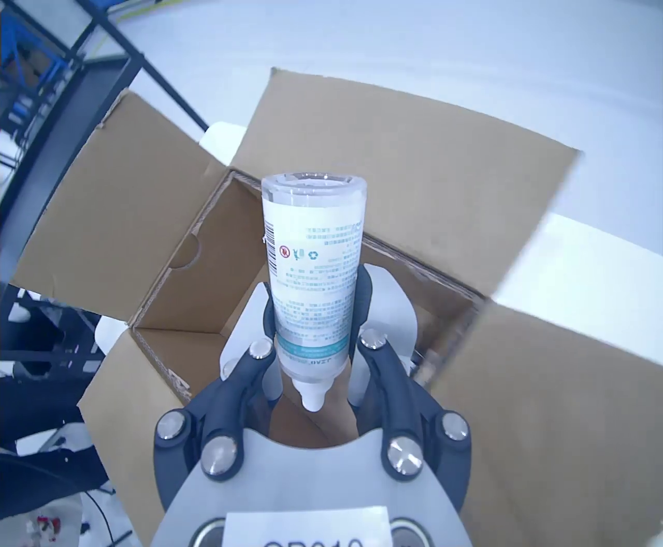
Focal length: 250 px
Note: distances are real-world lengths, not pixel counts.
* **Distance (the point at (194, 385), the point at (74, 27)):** 425.4 cm
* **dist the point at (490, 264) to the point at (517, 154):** 8.5 cm
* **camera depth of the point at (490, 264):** 17.9 cm
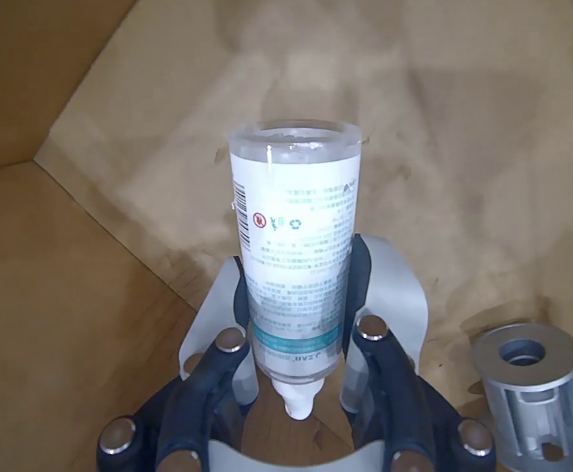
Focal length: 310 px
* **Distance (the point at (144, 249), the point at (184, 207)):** 3.5 cm
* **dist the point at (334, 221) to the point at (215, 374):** 5.0 cm
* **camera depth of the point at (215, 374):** 8.0 cm
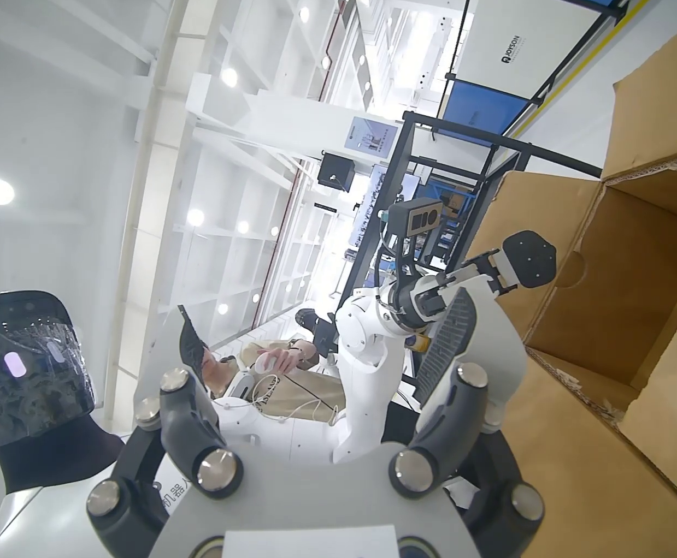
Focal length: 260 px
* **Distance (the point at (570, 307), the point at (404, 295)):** 22.5 cm
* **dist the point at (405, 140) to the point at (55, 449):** 101.3 cm
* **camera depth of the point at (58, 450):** 30.5 cm
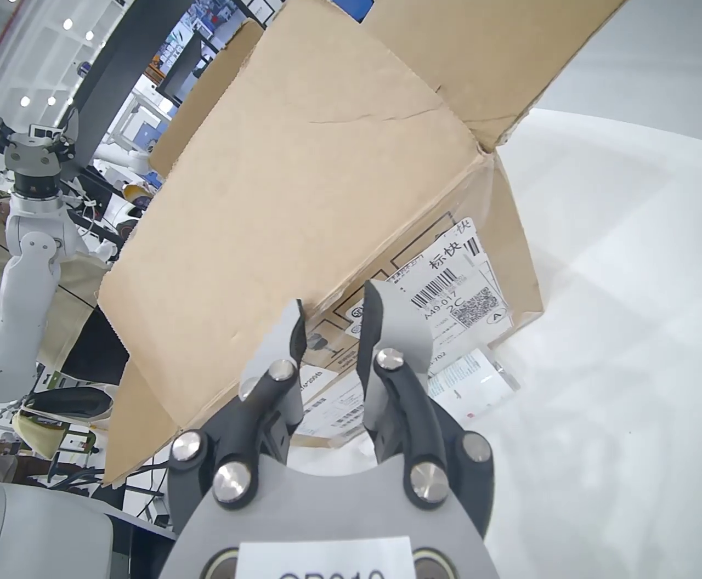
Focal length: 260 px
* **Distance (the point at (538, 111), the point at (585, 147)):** 9.2 cm
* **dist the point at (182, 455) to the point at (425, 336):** 7.7 cm
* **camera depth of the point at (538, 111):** 29.1 cm
